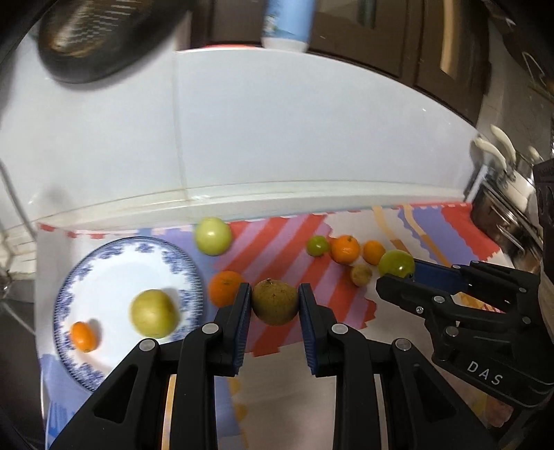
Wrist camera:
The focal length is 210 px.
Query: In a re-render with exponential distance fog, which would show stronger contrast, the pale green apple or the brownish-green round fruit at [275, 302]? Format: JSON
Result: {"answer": "the brownish-green round fruit"}
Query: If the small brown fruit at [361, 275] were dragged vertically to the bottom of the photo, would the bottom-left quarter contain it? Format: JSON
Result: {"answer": "no"}
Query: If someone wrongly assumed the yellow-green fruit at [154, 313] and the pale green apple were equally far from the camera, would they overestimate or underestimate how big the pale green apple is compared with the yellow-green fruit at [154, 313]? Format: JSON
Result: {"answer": "underestimate"}
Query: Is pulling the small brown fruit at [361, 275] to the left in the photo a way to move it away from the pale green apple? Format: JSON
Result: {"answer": "no"}
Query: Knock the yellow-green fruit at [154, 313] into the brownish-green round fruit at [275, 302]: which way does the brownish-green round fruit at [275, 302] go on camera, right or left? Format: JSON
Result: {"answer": "right"}
